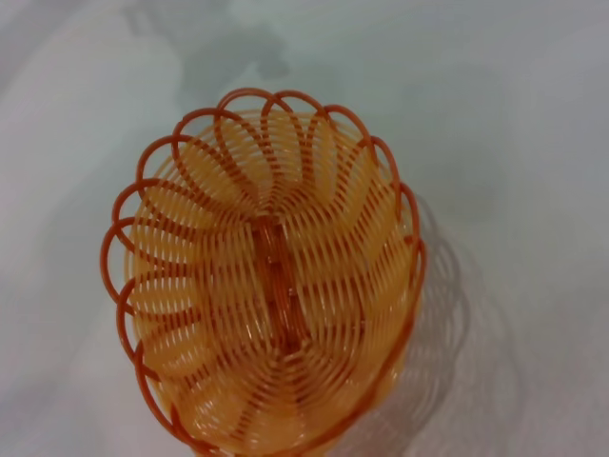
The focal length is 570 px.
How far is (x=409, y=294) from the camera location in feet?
0.736

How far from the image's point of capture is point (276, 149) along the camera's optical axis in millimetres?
306

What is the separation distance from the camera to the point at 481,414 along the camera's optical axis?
0.777 feet

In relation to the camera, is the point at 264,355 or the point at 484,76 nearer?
the point at 264,355

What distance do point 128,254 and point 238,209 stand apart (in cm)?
6.2

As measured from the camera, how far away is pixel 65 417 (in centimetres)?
28.1

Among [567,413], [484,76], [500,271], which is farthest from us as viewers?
[484,76]

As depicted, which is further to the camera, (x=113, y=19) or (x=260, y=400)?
(x=113, y=19)

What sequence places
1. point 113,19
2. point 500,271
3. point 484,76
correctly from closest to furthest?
1. point 500,271
2. point 484,76
3. point 113,19

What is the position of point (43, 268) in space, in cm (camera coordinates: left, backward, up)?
(15.6, -34.0, -2.3)

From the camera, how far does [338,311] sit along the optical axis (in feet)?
0.849

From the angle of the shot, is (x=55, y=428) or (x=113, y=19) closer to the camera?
(x=55, y=428)

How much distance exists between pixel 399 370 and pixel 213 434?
8.3 centimetres

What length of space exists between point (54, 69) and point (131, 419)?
305 millimetres

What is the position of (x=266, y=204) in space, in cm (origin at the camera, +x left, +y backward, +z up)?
(2.3, -29.6, 1.3)

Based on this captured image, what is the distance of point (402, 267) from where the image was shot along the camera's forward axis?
0.239 metres

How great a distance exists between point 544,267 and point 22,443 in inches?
10.28

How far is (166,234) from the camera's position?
0.280 m

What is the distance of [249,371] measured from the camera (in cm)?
24.9

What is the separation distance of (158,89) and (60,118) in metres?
0.075

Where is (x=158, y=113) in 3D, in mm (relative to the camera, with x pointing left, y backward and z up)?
(104, -398, 80)

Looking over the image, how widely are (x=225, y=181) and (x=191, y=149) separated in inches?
0.94

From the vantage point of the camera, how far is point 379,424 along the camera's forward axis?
0.799 ft
